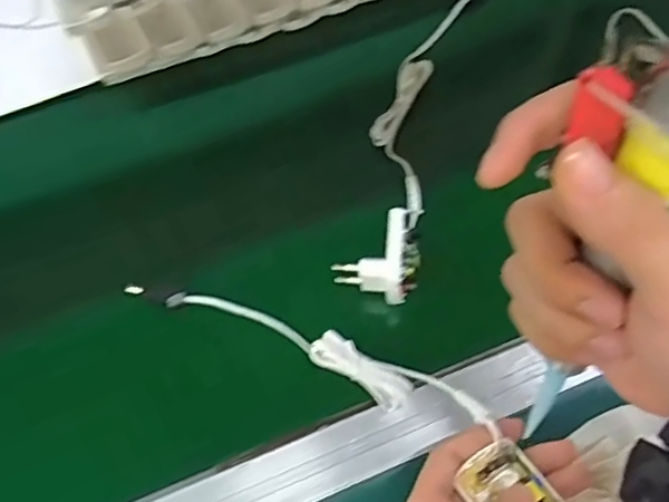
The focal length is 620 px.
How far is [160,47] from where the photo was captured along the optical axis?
528mm

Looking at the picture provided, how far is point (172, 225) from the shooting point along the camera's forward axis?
54.0 centimetres

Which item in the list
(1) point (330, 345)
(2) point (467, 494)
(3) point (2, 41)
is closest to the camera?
(2) point (467, 494)

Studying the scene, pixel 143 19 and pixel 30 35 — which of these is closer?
pixel 143 19

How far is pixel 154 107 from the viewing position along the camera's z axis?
56.1 cm

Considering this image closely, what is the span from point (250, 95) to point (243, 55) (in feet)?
0.118

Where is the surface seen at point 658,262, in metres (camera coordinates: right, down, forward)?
(0.091, 0.003, 0.169)

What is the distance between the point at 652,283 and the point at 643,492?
126 millimetres

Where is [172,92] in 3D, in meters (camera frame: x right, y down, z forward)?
(-0.138, -0.135, 0.562)

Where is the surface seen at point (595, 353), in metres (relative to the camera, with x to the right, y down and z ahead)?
(0.090, 0.035, 0.206)

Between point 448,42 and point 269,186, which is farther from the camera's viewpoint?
point 448,42

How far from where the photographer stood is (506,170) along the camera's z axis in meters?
0.199

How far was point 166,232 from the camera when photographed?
539 mm

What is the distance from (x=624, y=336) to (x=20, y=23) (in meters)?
0.579

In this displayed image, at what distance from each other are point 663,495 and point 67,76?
1.775 ft

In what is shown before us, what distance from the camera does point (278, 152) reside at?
1.779ft

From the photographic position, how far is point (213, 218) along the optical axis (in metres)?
0.537

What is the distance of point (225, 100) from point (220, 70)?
0.089ft

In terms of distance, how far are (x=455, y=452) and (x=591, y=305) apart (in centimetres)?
16.1

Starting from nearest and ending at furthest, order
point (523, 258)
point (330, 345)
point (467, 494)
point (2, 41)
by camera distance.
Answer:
1. point (523, 258)
2. point (467, 494)
3. point (330, 345)
4. point (2, 41)

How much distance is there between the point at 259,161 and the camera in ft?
1.785

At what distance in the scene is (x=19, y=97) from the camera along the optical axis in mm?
554

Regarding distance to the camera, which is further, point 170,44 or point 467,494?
point 170,44
